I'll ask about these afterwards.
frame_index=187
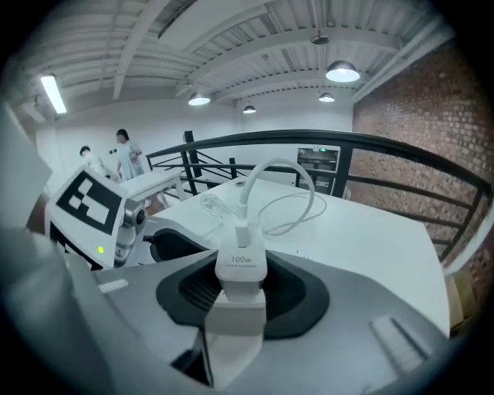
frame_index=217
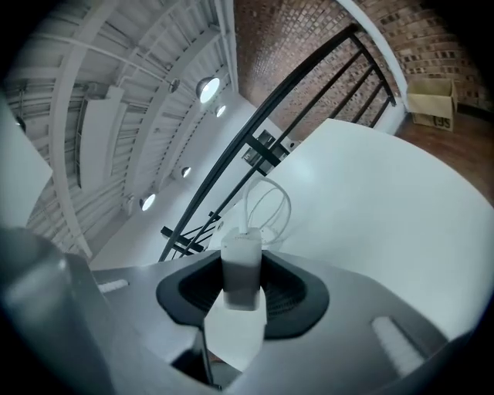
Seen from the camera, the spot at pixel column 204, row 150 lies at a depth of 16.9 ft.
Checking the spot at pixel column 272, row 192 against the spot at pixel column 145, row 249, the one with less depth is the spot at pixel column 272, row 192.
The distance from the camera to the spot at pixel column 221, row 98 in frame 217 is 13.6 ft.
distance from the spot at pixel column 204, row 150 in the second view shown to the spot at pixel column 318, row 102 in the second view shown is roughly 15.8 ft
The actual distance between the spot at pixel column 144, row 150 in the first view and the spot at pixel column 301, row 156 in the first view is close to 19.3 ft.
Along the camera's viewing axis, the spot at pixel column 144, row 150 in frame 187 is 8.2 ft out.
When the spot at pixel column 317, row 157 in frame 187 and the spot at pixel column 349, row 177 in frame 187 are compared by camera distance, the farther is the spot at pixel column 317, row 157 in frame 187.
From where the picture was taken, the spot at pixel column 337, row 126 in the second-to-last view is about 11.4 ft away.
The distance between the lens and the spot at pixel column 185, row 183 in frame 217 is 19.0 ft.
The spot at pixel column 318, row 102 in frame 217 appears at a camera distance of 5.4 ft.
